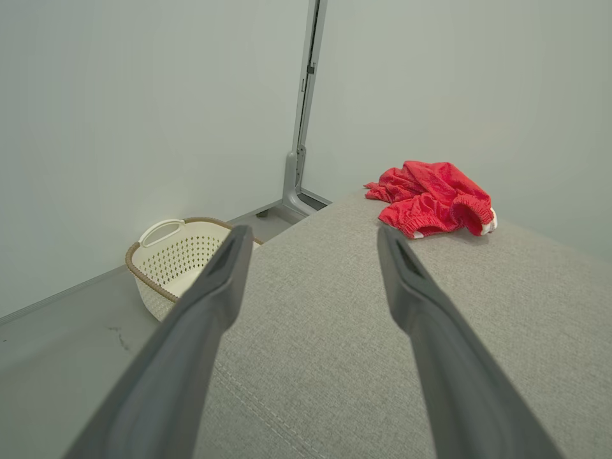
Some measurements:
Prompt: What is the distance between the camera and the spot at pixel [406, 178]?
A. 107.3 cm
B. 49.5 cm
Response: B. 49.5 cm

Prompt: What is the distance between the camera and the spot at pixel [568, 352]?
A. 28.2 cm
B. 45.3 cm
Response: A. 28.2 cm

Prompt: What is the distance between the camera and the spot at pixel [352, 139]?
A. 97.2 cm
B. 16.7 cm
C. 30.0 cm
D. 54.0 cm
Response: A. 97.2 cm

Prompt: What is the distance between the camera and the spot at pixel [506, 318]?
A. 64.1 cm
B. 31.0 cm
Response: B. 31.0 cm

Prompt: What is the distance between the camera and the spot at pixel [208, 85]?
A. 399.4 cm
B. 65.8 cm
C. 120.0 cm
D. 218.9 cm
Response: B. 65.8 cm

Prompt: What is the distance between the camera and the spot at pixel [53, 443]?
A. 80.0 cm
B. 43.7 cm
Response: B. 43.7 cm

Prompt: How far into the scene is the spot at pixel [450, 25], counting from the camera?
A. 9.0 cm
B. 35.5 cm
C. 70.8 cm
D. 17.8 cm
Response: C. 70.8 cm

